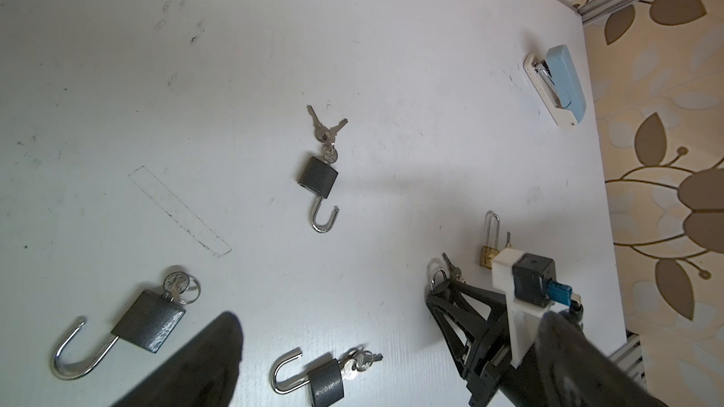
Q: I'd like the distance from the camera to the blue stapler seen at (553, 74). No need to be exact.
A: 526 millimeters.
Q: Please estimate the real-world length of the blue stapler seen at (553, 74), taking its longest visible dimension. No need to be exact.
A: 142 millimeters.
